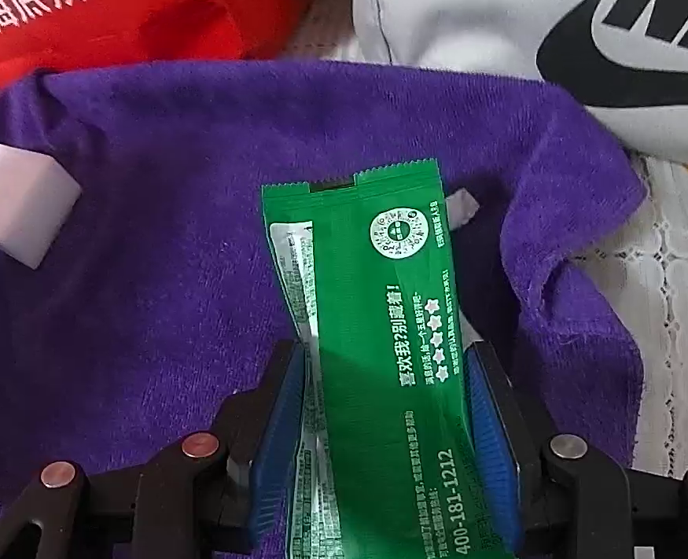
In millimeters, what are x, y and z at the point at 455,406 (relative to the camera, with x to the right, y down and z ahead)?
(26, 31, 113)

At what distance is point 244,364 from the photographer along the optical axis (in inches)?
6.65

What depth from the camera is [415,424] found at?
0.367 ft

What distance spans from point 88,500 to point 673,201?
20.7 cm

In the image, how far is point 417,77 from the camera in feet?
0.541

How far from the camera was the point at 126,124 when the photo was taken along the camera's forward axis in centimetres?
22.9

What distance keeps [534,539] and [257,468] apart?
46mm

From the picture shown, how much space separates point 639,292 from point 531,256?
5.6cm

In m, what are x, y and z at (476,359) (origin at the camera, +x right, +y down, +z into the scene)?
(0.031, 0.019, 0.109)

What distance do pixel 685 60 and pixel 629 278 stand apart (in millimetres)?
79

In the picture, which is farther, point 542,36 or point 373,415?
point 542,36

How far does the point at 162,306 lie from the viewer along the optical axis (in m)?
0.187

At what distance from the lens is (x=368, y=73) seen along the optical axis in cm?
17.1

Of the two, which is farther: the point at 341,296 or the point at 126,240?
the point at 126,240

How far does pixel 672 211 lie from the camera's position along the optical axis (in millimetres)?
156

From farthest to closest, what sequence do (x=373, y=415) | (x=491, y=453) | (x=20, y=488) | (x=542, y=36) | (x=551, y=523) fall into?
(x=20, y=488) → (x=542, y=36) → (x=373, y=415) → (x=491, y=453) → (x=551, y=523)

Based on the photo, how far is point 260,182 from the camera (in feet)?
0.653

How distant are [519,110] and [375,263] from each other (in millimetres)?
78

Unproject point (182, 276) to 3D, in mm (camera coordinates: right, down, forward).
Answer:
(-66, 0, 190)

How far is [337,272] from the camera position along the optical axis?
13.3cm

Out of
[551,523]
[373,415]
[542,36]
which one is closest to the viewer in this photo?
[551,523]

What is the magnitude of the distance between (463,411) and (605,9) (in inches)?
5.00

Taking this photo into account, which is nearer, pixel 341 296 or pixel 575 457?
pixel 575 457
